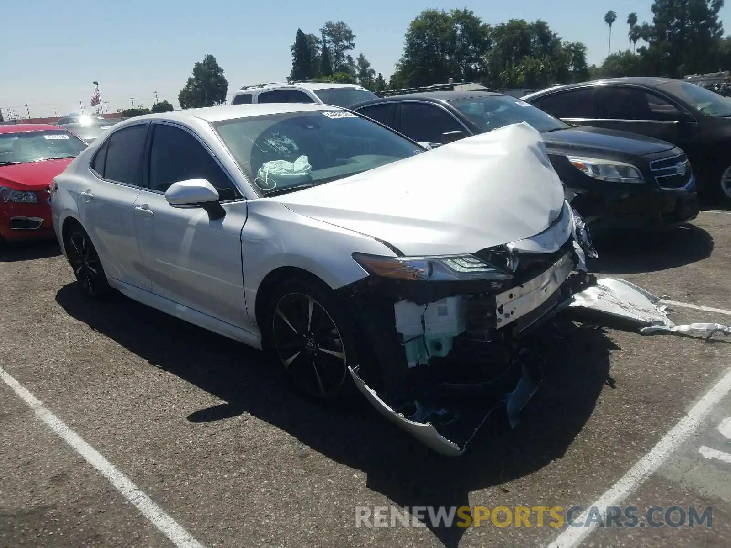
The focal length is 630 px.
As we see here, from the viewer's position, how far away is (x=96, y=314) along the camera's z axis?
5.44 meters

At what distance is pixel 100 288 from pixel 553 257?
4004mm

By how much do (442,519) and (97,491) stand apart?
1.62 meters

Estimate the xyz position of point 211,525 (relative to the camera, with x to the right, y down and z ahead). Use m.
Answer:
(-0.65, 1.06, 2.64)

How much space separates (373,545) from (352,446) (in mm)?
713

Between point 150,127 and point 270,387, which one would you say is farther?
point 150,127

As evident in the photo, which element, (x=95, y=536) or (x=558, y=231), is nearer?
(x=95, y=536)

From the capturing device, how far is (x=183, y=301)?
4.22 m

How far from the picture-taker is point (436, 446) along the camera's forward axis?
2727 millimetres

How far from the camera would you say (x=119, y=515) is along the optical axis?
2.76 metres

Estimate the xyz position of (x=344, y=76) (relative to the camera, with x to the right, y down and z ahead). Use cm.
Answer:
(-241, -2296, 7250)

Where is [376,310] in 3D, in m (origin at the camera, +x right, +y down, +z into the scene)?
(0.05, 0.17, 2.92)

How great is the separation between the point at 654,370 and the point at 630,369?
0.13 m

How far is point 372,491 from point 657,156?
4755 millimetres

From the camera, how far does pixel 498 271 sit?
288cm

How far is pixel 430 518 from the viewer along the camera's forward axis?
2.57 metres

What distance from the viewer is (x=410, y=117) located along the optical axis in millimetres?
7262

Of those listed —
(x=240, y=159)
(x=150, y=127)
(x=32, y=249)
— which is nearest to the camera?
(x=240, y=159)

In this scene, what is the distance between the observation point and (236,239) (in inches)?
140

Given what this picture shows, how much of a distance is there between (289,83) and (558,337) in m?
10.6

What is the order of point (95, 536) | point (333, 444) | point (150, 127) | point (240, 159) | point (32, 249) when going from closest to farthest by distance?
point (95, 536)
point (333, 444)
point (240, 159)
point (150, 127)
point (32, 249)

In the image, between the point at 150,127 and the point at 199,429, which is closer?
the point at 199,429

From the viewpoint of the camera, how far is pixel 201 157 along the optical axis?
13.1ft
